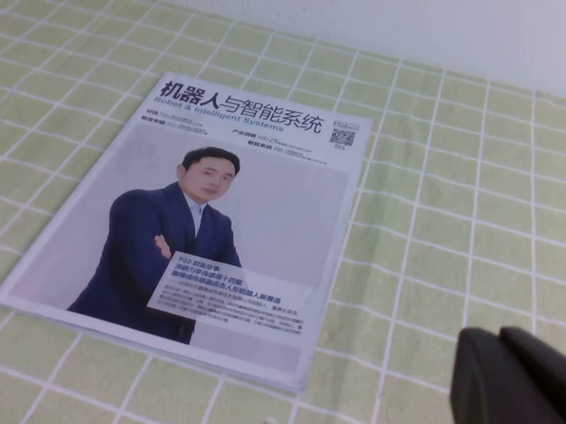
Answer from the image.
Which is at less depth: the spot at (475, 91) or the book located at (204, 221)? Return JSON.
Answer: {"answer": "book located at (204, 221)"}
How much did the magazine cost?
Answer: I can't tell what it cost from the photo.
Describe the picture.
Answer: A magazine with a man in a dark suit on its cover lies on a pale green checked surface, with a dark object at the lower right corner.
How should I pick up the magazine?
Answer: Slide it to the table's edge and grip it by the spine or the whole stack of pages so it doesn't flop open or crease.
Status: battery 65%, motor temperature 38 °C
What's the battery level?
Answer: The battery level is 65%.
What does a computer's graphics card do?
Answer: It processes and renders images so they can be shown on a display.
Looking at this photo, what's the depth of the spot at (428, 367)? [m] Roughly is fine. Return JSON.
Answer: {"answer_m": 0.36}
